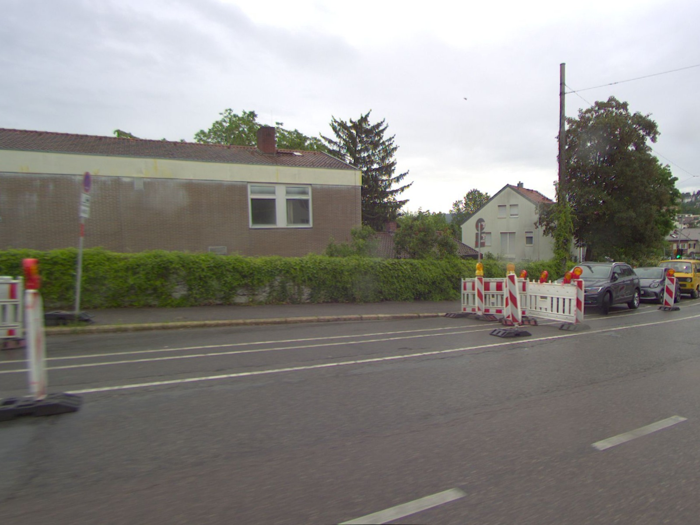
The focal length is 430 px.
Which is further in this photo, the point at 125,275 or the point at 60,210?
the point at 60,210

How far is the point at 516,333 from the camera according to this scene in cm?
890

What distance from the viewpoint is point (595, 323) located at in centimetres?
1023

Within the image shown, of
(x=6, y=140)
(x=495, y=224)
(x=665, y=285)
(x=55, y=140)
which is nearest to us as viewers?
(x=665, y=285)

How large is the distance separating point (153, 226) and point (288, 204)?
629cm

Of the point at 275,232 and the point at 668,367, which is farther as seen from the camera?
the point at 275,232

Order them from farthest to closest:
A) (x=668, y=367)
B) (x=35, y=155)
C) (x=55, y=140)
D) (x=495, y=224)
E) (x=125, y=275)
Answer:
(x=495, y=224) > (x=55, y=140) > (x=35, y=155) > (x=125, y=275) > (x=668, y=367)

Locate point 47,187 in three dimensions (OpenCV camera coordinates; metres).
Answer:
(-11.90, -2.87, 18.00)

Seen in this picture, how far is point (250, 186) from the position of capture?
70.3ft

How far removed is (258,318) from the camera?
9.97 m

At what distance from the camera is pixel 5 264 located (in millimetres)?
10018

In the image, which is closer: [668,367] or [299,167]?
[668,367]

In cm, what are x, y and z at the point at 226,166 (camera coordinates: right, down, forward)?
(-577, -434, 2083)

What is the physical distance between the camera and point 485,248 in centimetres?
4291

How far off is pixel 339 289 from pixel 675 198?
40.0 metres

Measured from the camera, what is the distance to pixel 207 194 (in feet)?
67.3

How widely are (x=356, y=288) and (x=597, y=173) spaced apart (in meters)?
34.8

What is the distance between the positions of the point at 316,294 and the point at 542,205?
3088 centimetres

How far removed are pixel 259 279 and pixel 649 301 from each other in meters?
14.8

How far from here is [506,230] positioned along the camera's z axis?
144ft

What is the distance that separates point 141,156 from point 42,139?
4.72 metres

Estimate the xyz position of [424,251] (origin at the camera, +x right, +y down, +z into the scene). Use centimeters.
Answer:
(274, -37, 1566)

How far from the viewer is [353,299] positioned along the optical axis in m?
13.3
